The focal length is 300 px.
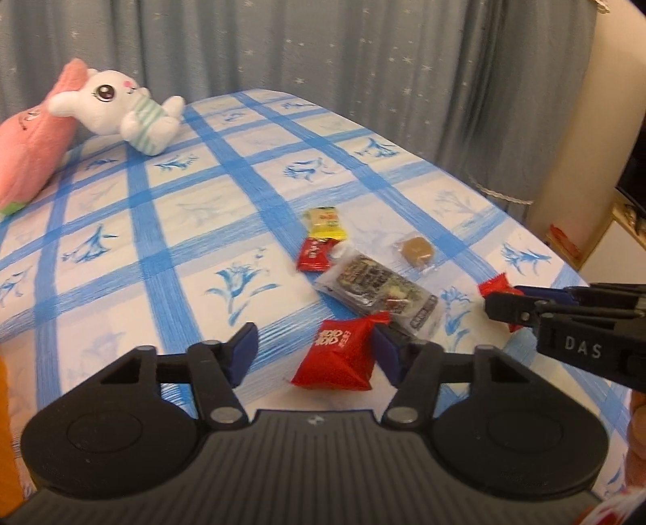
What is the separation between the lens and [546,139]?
0.839 m

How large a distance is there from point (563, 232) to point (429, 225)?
135.4cm

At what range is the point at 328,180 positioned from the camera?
1.045 ft

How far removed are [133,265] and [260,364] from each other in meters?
0.142

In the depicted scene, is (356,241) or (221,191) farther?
(221,191)

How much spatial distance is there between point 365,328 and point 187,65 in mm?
619

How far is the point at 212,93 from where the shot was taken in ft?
1.895

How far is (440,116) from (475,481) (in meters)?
1.164

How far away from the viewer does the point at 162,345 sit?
177 mm

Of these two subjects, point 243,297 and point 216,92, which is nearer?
point 243,297

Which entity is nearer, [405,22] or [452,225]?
[452,225]

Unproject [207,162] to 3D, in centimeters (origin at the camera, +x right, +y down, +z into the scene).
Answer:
(-13.2, -11.5, 34.4)

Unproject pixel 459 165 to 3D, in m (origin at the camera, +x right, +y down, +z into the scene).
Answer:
(0.681, -0.424, 1.261)

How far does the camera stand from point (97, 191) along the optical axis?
0.993 ft

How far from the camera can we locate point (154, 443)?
4.6cm

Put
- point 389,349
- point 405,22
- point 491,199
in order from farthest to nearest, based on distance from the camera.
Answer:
point 491,199
point 405,22
point 389,349

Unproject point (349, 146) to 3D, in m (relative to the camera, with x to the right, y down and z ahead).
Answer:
(0.046, -0.144, 0.380)

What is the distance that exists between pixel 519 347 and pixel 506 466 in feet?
0.615

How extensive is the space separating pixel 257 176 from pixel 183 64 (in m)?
0.407

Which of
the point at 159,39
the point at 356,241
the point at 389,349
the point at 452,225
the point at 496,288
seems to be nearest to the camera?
the point at 389,349

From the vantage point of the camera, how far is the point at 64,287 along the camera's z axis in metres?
0.198

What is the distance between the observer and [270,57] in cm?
62.1

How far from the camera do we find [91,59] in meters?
0.347
